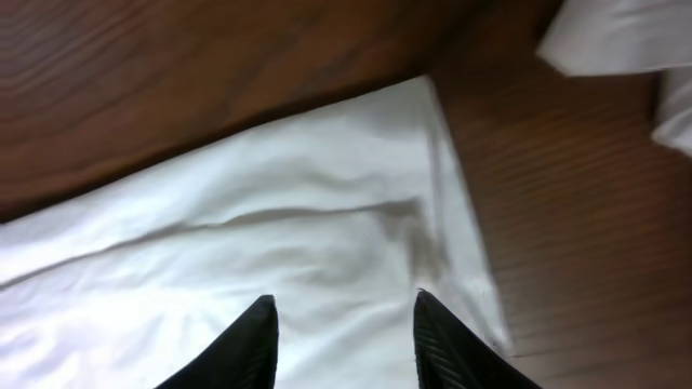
Input: If the photo were rotated 360 degrees, which side would the white cloth at pixel (613, 37) end up on, right or left?
A: right B: left
Output: A
Input: To find the white cloth at pixel (613, 37) in a copy of this photo rotated 180 degrees, should you look on the left or right?
A: left B: right
Output: A
